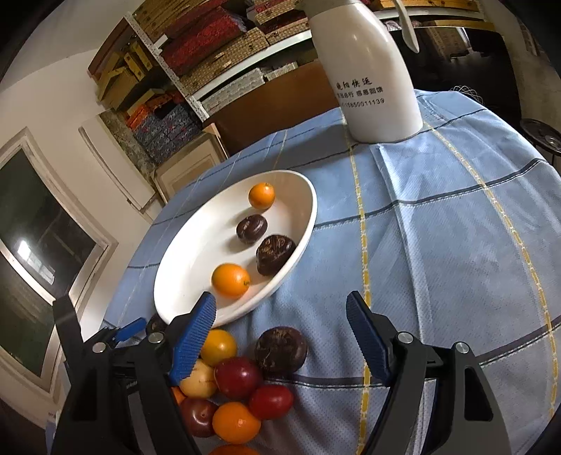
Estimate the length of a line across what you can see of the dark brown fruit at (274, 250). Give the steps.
Physical size ≈ 4.4 cm
Endpoints: (259, 273), (285, 236)
Size in pixels = √((285 - 259)² + (273 - 236)²) = 45 px
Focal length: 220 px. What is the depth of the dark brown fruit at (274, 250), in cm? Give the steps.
Depth = focal length · physical size / size in pixels = 220 · 4.4 / 45 = 21.5 cm
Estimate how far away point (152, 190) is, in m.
1.381
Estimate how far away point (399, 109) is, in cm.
24.1
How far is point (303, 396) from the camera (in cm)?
12.7
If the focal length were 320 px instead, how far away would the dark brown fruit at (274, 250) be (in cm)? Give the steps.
Depth = focal length · physical size / size in pixels = 320 · 4.4 / 45 = 31.3 cm
